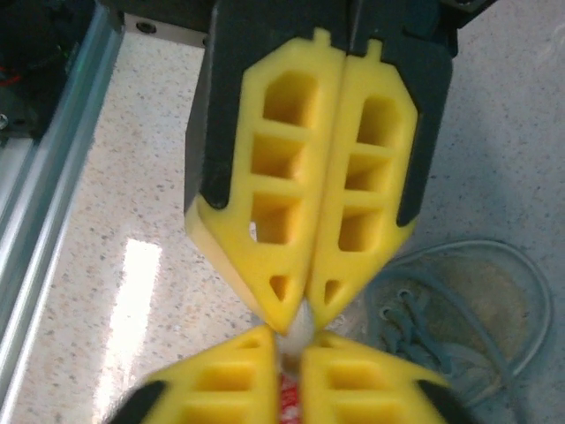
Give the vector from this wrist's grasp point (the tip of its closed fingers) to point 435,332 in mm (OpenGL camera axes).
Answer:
(82, -29, -95)

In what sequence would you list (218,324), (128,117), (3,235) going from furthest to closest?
(128,117) > (3,235) > (218,324)

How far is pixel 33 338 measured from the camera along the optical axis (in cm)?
23.2

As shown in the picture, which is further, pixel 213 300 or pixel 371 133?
pixel 213 300

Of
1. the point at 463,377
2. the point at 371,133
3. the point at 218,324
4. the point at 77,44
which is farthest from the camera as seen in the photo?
the point at 77,44

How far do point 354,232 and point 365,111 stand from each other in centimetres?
2.9

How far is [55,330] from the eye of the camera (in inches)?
9.23

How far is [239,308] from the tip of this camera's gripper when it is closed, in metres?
0.15

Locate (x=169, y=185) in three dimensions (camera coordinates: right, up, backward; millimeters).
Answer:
(-94, 25, -286)

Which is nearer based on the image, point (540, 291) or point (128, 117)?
point (540, 291)

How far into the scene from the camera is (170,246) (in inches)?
10.31

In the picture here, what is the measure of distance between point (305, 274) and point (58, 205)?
27.8cm

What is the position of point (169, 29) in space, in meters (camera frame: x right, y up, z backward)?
(-0.032, 0.053, -0.097)

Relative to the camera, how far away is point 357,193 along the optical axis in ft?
0.25

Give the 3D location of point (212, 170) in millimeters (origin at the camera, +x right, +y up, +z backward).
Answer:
(-13, 9, -65)

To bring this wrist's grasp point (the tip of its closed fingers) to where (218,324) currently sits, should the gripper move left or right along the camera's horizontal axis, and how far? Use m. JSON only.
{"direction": "left", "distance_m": 0.046}

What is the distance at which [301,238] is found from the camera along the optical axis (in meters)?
0.07

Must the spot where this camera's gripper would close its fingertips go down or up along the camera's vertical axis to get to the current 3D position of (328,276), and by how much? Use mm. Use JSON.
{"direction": "up", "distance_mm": 21}

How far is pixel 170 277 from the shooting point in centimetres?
25.1

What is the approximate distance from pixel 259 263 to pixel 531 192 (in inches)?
11.76

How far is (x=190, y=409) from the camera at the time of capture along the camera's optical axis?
58 mm

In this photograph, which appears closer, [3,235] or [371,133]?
[371,133]

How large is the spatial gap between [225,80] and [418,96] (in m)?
0.04

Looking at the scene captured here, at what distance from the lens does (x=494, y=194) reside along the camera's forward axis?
0.924ft

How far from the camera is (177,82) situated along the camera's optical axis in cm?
33.9

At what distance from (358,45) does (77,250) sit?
0.26 meters

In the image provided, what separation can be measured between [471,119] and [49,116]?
392 mm
